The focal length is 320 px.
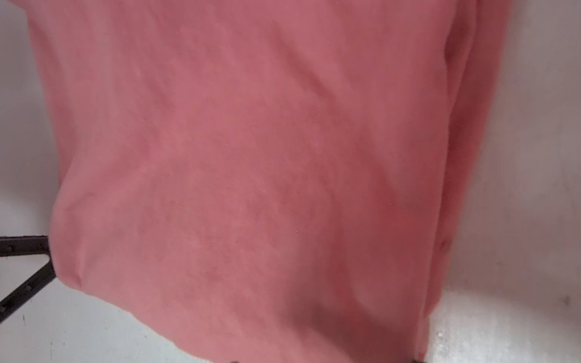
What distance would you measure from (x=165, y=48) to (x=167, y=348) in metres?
0.18

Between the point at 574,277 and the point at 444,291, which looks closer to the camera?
the point at 574,277

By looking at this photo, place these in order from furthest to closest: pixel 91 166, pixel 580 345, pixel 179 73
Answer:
pixel 91 166, pixel 179 73, pixel 580 345

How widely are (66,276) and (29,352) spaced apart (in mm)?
208

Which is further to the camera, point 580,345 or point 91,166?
point 91,166

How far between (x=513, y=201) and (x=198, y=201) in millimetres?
119

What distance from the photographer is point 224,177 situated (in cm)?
12.6

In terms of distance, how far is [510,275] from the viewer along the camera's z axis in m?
0.10

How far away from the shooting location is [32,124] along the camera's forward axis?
29.7cm

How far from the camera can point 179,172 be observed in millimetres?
139

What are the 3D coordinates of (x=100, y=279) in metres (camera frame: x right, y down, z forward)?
(-0.111, 0.055, 0.197)

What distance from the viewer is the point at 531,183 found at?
0.319ft

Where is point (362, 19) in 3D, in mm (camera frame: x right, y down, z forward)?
(23, -47, 99)

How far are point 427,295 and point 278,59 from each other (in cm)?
9.8

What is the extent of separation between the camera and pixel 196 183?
0.13m

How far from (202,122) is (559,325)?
14.5 cm

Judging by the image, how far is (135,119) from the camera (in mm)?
146

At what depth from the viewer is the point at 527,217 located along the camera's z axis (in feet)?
0.32

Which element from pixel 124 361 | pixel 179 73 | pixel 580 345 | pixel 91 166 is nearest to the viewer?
pixel 580 345

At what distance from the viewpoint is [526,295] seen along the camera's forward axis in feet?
0.32

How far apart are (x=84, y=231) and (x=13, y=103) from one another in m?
0.20

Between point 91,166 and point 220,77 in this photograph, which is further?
point 91,166

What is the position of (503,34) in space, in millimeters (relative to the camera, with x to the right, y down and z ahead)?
(69, -45, 98)
